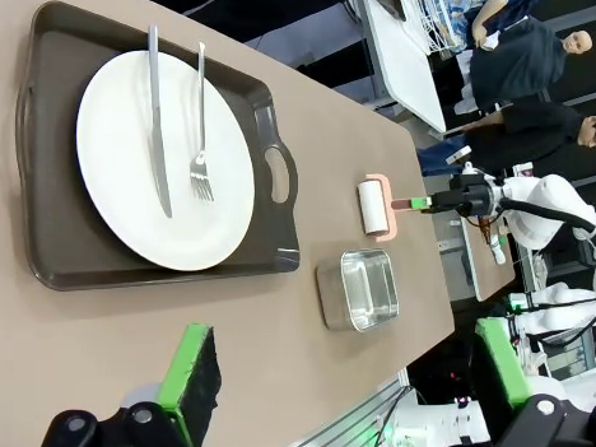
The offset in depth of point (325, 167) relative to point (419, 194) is -404 millimeters.
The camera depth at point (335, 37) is 3150 millimeters.
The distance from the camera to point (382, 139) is 1096 millimeters.
